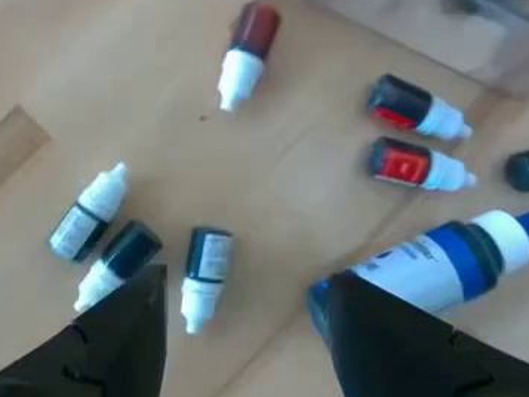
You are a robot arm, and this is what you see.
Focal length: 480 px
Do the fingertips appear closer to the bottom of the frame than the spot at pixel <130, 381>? No.
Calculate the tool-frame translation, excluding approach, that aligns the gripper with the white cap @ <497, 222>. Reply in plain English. You'd move 0.118 m to the right and 0.023 m down.
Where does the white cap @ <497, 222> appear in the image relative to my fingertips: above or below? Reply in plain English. The white cap @ <497, 222> appears above the fingertips in the image.
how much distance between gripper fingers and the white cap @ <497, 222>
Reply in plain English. roughly 0.156 m
